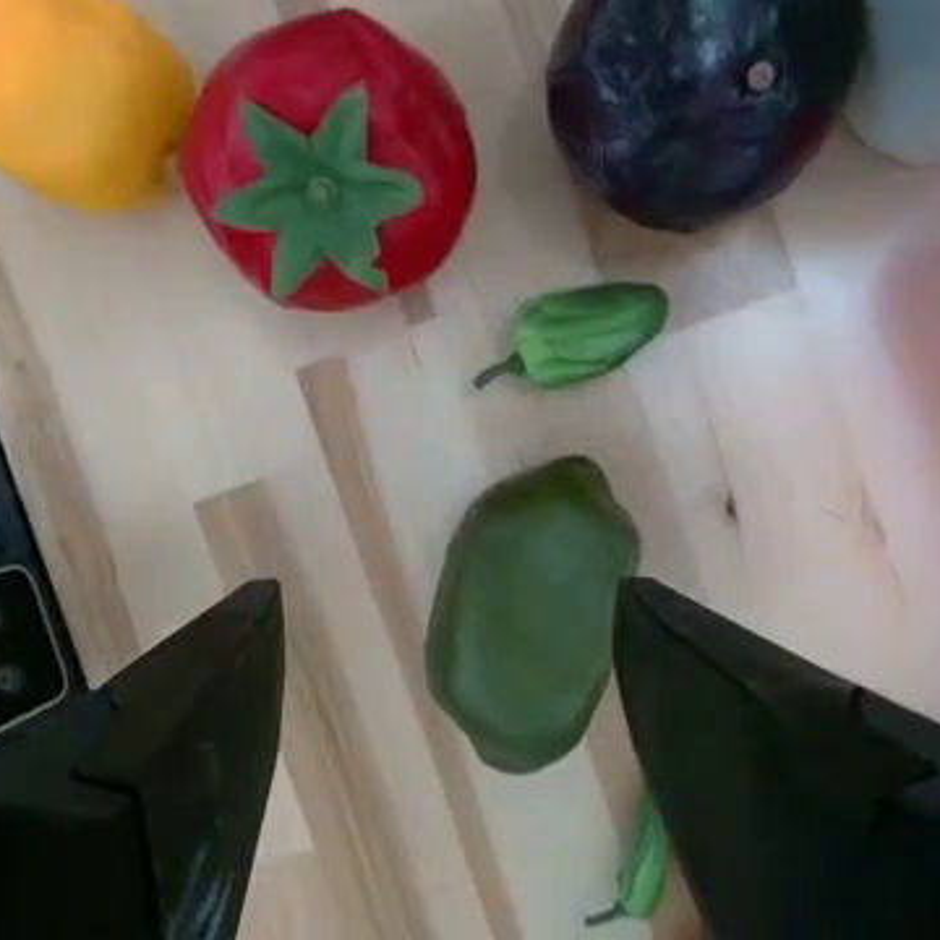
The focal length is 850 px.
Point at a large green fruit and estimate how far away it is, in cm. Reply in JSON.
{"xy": [531, 614], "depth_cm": 19.3}
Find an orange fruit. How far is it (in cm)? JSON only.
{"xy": [61, 92], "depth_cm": 20.0}
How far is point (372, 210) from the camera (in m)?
0.18
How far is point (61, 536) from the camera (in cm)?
26.4
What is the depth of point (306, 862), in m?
0.26
